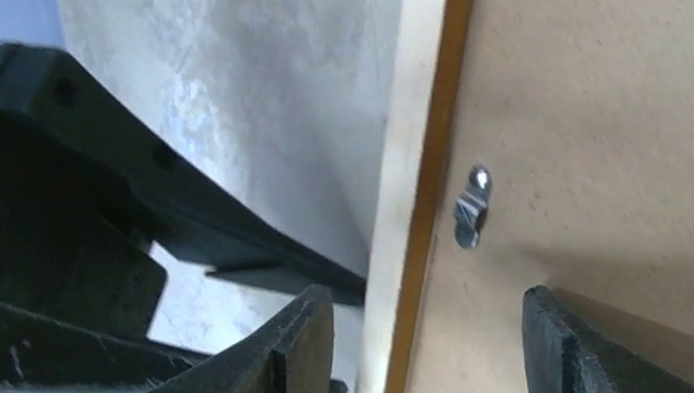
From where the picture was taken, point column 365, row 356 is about 0.203m away.
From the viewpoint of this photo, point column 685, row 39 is 0.111m away.
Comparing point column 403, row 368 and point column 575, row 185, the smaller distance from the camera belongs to point column 575, row 185.
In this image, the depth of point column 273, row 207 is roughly 0.276m.
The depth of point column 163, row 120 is 0.370m.
